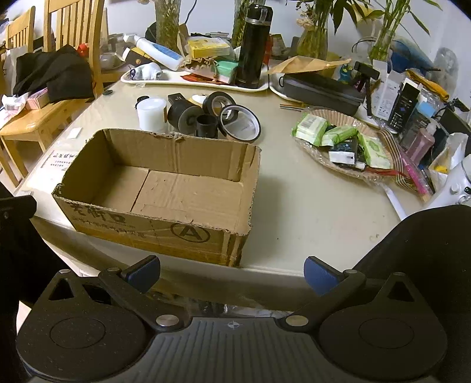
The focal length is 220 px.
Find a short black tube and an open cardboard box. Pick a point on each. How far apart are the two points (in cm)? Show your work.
Short black tube: pixel (206, 125), depth ≈ 33.9 cm
Open cardboard box: pixel (165, 194), depth ≈ 29.8 cm
Difference in the image plane ≈ 12.5 cm
Depth difference = 33.9 - 29.8 = 4.1 cm
Total distance = √(difference in the image plane² + depth difference²) = √(12.5² + 4.1²) = 13.2 cm
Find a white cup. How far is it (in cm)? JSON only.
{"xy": [152, 113], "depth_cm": 33.4}
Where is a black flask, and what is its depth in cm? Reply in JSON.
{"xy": [253, 44], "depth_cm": 43.1}
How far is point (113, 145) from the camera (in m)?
0.286
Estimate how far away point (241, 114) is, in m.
0.413
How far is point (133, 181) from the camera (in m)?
0.304
